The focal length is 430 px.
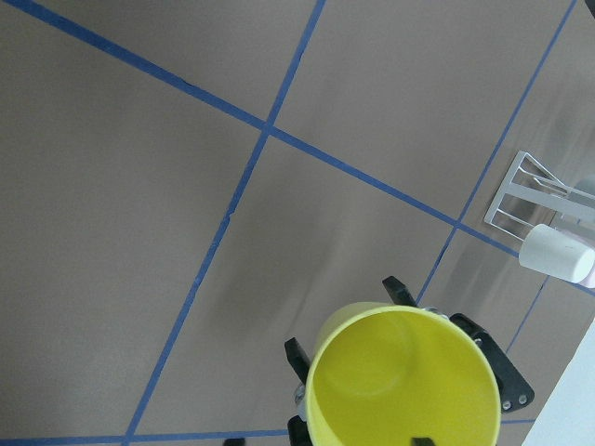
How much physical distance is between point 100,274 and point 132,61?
0.662ft

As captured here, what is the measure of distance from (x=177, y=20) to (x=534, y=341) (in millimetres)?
1041

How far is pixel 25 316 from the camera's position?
1.304ft

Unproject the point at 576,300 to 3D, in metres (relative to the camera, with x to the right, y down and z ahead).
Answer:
(0.702, 0.189, 1.084)

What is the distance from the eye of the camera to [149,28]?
1.212ft

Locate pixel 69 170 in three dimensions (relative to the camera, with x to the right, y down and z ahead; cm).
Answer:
(-19.9, -4.8, 37.5)

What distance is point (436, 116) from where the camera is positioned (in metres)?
0.589

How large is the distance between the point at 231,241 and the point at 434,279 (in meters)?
0.391

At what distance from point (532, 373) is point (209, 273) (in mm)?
981

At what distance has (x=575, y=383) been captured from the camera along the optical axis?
1.273 meters

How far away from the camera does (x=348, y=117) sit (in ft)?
1.682

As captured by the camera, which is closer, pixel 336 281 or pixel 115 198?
pixel 115 198

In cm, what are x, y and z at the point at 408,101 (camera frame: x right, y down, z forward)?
(14.2, -15.9, 55.3)

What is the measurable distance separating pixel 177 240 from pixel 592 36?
0.752 m

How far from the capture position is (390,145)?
56.4 centimetres

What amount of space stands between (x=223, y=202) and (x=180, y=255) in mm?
72

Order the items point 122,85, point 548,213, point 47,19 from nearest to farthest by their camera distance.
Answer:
point 47,19 < point 122,85 < point 548,213

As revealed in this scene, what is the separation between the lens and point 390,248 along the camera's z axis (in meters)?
0.636

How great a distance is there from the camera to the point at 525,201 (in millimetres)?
787

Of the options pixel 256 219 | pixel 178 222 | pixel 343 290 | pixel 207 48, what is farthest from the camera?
pixel 343 290

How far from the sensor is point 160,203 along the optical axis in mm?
428

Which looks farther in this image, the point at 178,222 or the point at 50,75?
the point at 178,222
